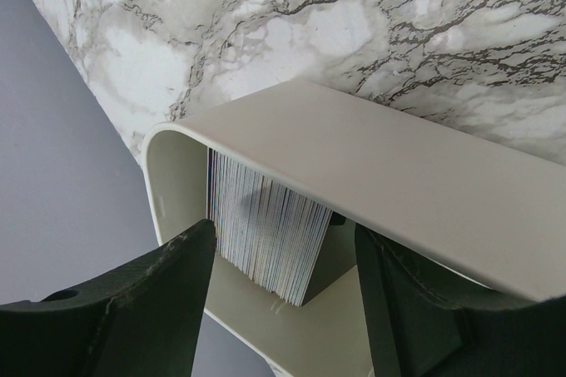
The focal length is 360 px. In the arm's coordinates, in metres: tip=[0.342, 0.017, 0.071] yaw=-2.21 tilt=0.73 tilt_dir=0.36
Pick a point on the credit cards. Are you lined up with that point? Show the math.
Credit cards: at (269, 228)
Spot straight below the gripper: (287, 227)
Error right in the image ≈ -0.008 m
Error up in the image ≈ -0.002 m
Image right, in the arm's axes = (cos(yaw), sin(yaw)) = (cos(-2.21), sin(-2.21)) = (-0.597, -0.803)
Image up, in the arm's axes = (-sin(yaw), cos(yaw)) = (0.803, -0.597)
Move = error right * image right + error up * image up = -0.008 * (-0.597, -0.803) + (-0.002) * (0.803, -0.597) = (0.003, 0.008) m
Goal = tip + move = (0.342, 0.017) + (0.003, 0.008) = (0.345, 0.025) m
Distance to move = sqrt(0.003^2 + 0.008^2) = 0.009 m
Lined up (within 0.02 m)? 0.009 < 0.02, so yes
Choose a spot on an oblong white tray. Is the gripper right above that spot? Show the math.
Oblong white tray: at (414, 169)
Spot straight below the gripper: (287, 227)
Error right in the image ≈ 0.045 m
Error up in the image ≈ 0.037 m
Image right, in the arm's axes = (cos(yaw), sin(yaw)) = (cos(-2.21), sin(-2.21)) = (-0.597, -0.803)
Image up, in the arm's axes = (-sin(yaw), cos(yaw)) = (0.803, -0.597)
Move = error right * image right + error up * image up = 0.045 * (-0.597, -0.803) + 0.037 * (0.803, -0.597) = (0.003, -0.058) m
Goal = tip + move = (0.342, 0.017) + (0.003, -0.058) = (0.345, -0.041) m
Distance to move = sqrt(0.003^2 + (-0.058)^2) = 0.058 m
Lined up (within 0.02 m)? 0.058 >= 0.02, so no
